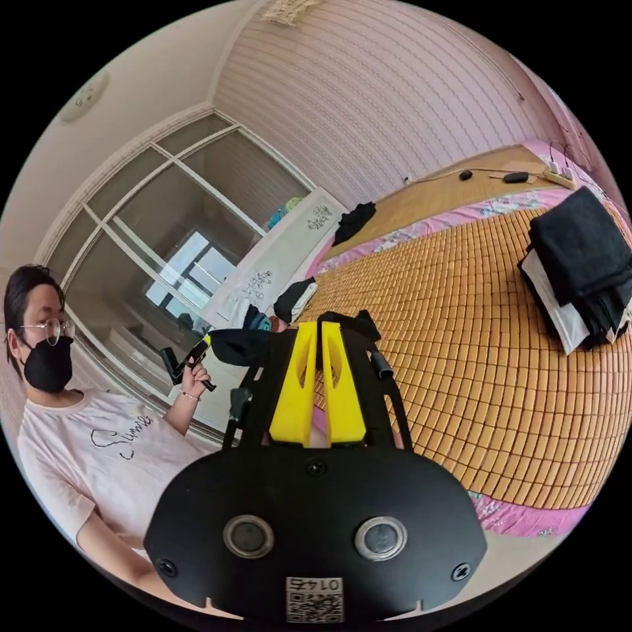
- Would you say pixel (355, 405) lies more than 0.04 meters from where the camera is? Reply YES or NO.
- YES
- Would you say pixel (365, 166) lies more than 0.6 meters from where the camera is? Reply YES or NO.
- YES
- Would you say pixel (461, 237) lies more than 0.3 meters from where the camera is? Reply YES or NO.
- YES
